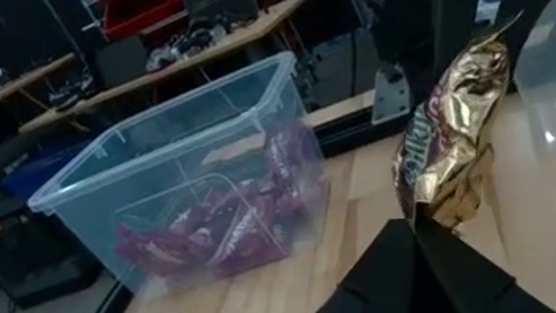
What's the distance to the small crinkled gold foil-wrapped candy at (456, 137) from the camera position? 0.10 meters
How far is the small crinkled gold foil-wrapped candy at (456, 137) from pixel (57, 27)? 4.38 meters
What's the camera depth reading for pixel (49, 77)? 3.69 meters
